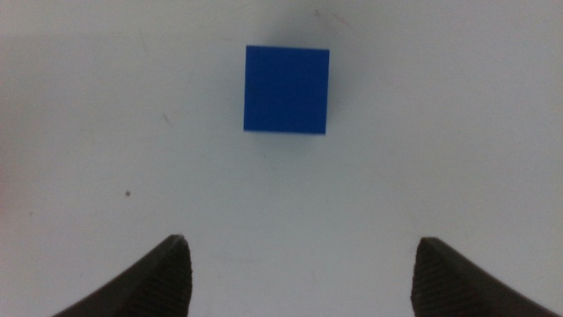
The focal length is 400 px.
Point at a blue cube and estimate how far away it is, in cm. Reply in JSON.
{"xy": [286, 84], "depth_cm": 23.4}
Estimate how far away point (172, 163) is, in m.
0.287
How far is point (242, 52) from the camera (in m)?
0.282
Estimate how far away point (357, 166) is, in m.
0.287
